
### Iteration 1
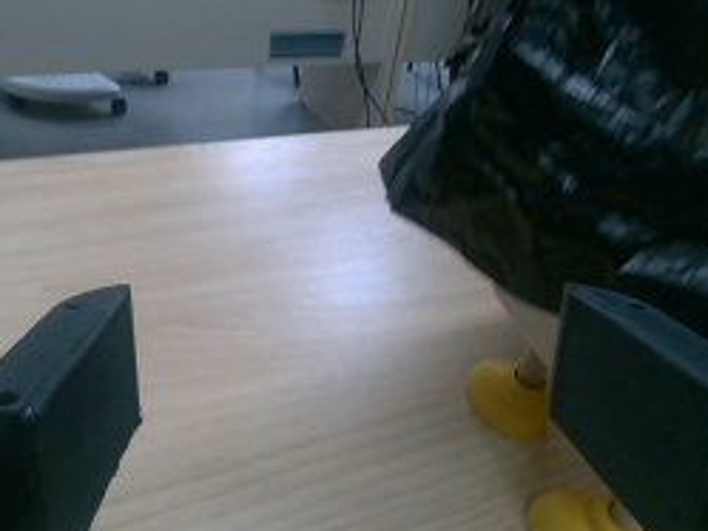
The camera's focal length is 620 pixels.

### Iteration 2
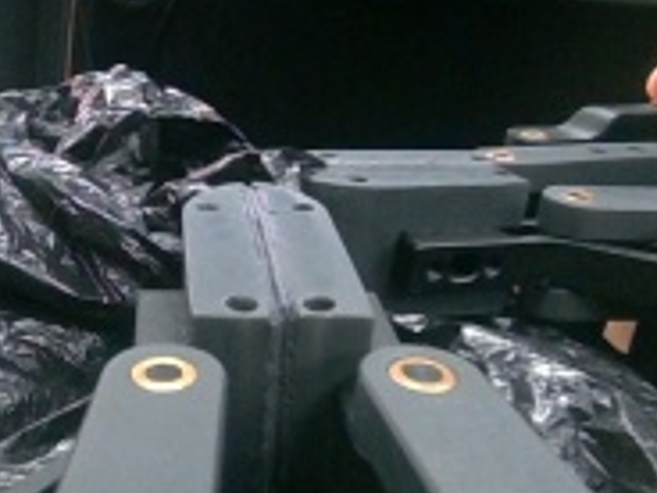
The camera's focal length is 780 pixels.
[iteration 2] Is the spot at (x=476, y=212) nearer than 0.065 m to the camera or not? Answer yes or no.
no
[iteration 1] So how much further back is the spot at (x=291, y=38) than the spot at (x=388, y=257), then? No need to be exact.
Something like 1.16 m.

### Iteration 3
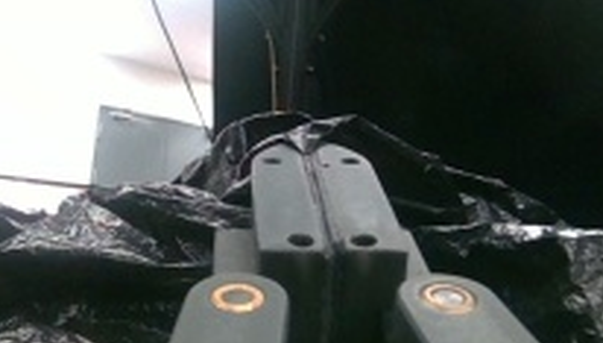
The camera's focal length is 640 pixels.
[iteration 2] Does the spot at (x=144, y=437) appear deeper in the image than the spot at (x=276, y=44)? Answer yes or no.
no
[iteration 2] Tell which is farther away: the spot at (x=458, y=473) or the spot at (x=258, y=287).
Probably the spot at (x=258, y=287).

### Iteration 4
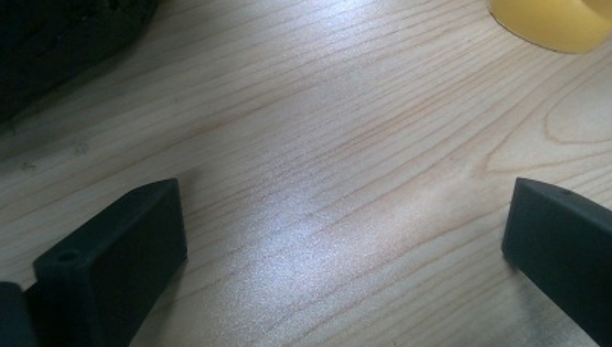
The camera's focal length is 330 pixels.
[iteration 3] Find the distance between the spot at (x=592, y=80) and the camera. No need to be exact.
I'd say 1.19 m.
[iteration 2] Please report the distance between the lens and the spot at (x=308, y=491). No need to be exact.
The camera is 0.09 m from the spot at (x=308, y=491).
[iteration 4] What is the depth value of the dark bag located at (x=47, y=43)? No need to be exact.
Approximately 0.09 m.
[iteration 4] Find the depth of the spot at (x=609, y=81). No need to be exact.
Maybe 0.12 m.
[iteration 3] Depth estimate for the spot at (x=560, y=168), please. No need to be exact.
The depth is 1.23 m.
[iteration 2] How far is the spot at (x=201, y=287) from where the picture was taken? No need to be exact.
I'd estimate 0.09 m.
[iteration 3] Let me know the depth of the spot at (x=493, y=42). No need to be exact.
About 1.34 m from the camera.
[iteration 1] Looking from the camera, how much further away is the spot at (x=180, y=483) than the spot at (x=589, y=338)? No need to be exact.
Something like 0.16 m.
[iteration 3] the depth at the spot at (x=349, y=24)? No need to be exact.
It's 1.65 m away.
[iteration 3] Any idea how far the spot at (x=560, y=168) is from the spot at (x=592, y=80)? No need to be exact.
The distance is about 0.17 m.
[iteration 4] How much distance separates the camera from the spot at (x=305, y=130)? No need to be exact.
Estimated at 0.12 m.
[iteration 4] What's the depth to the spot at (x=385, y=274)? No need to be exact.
Roughly 0.10 m from the viewpoint.
